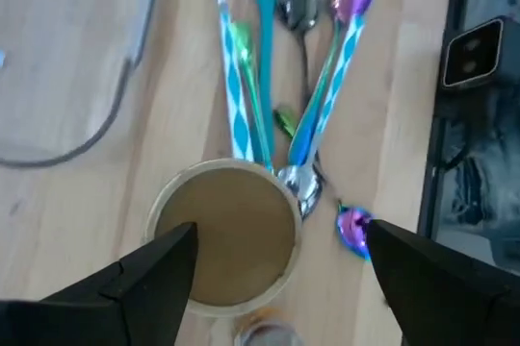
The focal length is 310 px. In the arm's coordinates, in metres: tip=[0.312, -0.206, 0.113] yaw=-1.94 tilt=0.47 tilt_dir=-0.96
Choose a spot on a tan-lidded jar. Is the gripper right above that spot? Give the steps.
Tan-lidded jar: pixel (227, 235)
Where the gripper would land: (269, 226)
Offset right in the picture ≈ -0.016 m
Offset up in the picture ≈ -0.003 m
Picture right, in the arm's axes = (cos(yaw), sin(yaw)) = (cos(-1.94), sin(-1.94)) = (-0.361, -0.933)
Picture up, in the arm's axes = (-sin(yaw), cos(yaw)) = (0.933, -0.361)
Move = offset right × picture right + offset up × picture up = -0.016 × (-0.361, -0.933) + (-0.003) × (0.933, -0.361) = (0.003, 0.016) m
Goal = tip + move = (0.312, -0.206) + (0.003, 0.016) = (0.315, -0.190) m
Length of the move = √(0.003² + 0.016²) = 0.016 m
Lined up (within 0.02 m)? 0.016 < 0.02, so yes
